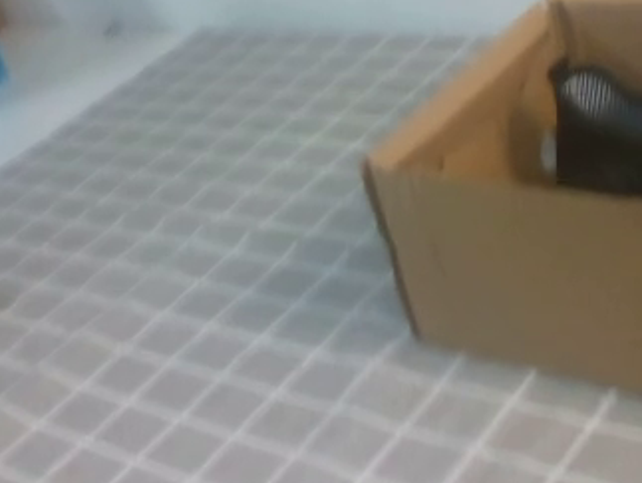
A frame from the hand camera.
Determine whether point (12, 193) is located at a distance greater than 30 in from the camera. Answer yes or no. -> Yes.
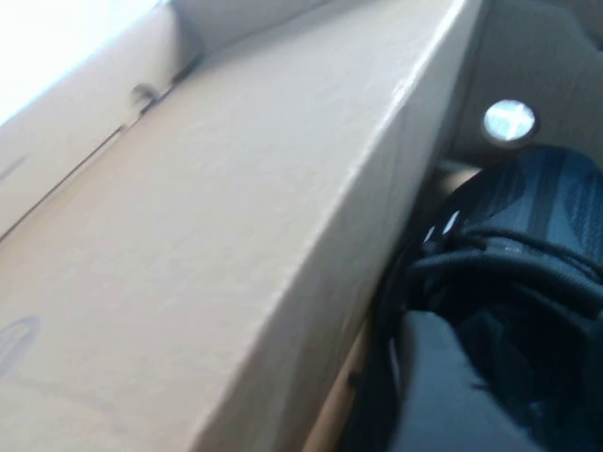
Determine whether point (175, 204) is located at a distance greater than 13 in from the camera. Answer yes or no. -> No.
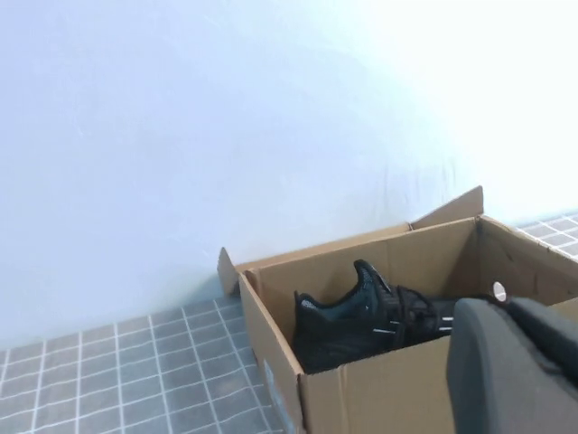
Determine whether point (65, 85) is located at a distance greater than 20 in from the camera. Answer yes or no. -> Yes.
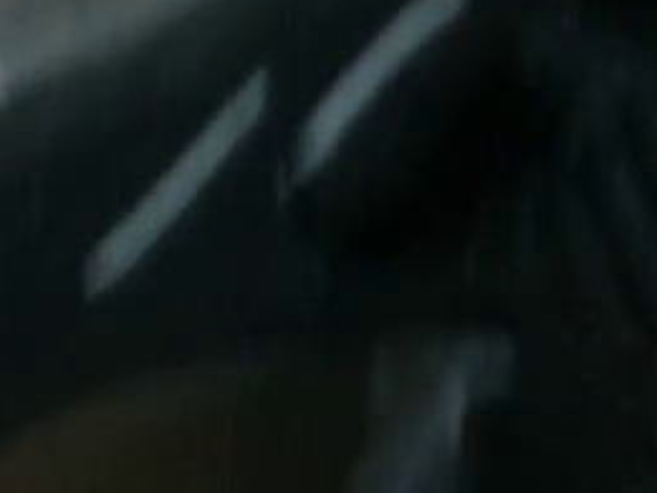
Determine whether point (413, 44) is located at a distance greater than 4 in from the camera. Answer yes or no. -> Yes.
